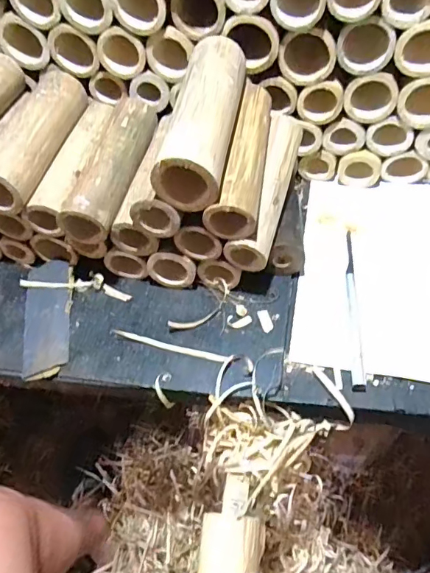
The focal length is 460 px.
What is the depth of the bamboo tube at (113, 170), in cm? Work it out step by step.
Edges: (144, 102), (75, 241)
Actual span parallel to the image plane ≈ 16.5 cm
Span in pixels = √((144 - 75)² + (241 - 102)²) = 155 px
Depth = focal length · actual span / span in pixels = 460 · 16.5 / 155 = 49.0 cm
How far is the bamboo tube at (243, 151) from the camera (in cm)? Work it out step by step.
Edges: (270, 96), (222, 240)
Actual span parallel to the image plane ≈ 15.1 cm
Span in pixels = √((270 - 222)² + (240 - 96)²) = 152 px
Depth = focal length · actual span / span in pixels = 460 · 15.1 / 152 = 45.7 cm
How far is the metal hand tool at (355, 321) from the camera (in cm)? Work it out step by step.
Edges: (347, 231), (359, 392)
Actual span parallel to the image plane ≈ 16.6 cm
Span in pixels = √((359 - 347)² + (392 - 231)²) = 161 px
Depth = focal length · actual span / span in pixels = 460 · 16.6 / 161 = 47.4 cm
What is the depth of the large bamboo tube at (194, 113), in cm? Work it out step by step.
Edges: (220, 36), (179, 210)
Actual span parallel to the image plane ≈ 16.9 cm
Span in pixels = √((220 - 179)² + (210 - 36)²) = 179 px
Depth = focal length · actual span / span in pixels = 460 · 16.9 / 179 = 43.4 cm
